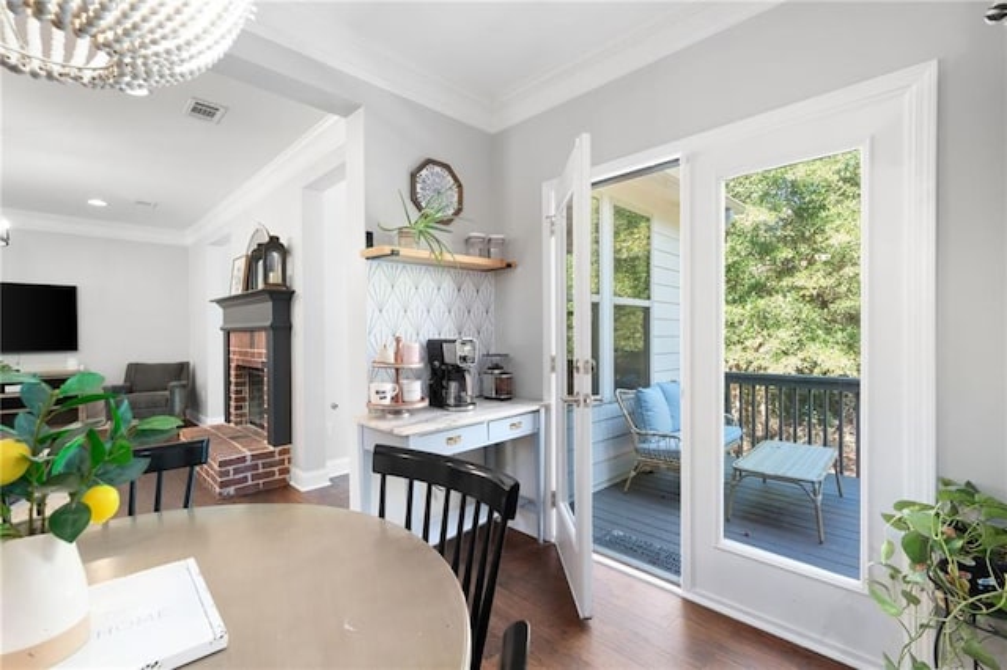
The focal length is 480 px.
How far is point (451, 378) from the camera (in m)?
2.547
